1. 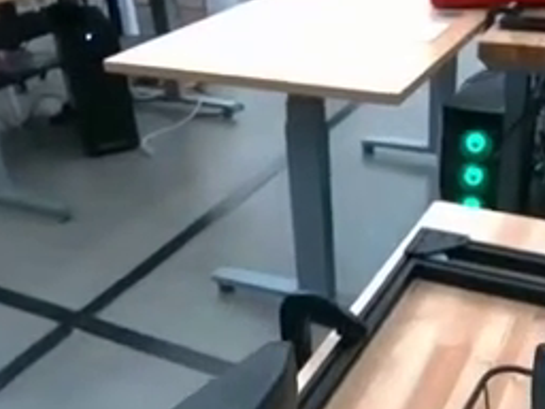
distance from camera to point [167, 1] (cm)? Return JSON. {"answer_cm": 399}
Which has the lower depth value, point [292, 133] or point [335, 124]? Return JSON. {"answer": "point [292, 133]"}
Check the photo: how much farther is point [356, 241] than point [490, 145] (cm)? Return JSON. {"answer_cm": 33}
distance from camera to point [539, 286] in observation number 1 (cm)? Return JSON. {"answer_cm": 71}
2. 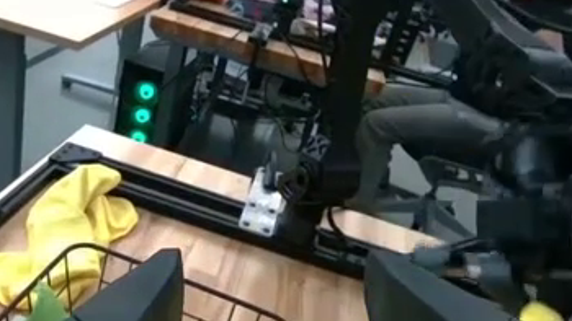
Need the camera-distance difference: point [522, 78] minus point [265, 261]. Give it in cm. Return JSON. {"answer_cm": -28}
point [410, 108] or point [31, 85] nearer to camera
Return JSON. {"answer": "point [410, 108]"}
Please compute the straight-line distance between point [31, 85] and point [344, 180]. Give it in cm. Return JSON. {"answer_cm": 265}
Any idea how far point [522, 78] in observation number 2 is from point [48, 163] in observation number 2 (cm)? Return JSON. {"answer_cm": 62}
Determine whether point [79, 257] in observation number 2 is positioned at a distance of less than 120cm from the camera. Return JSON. {"answer": true}
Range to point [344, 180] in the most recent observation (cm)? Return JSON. {"answer_cm": 70}
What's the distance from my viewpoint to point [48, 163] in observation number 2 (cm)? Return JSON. {"answer_cm": 75}
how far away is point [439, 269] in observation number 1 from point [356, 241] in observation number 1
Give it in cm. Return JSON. {"answer_cm": 173}
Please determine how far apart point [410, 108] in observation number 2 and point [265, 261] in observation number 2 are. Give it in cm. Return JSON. {"answer_cm": 165}
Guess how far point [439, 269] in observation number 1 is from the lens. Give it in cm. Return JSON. {"answer_cm": 75}
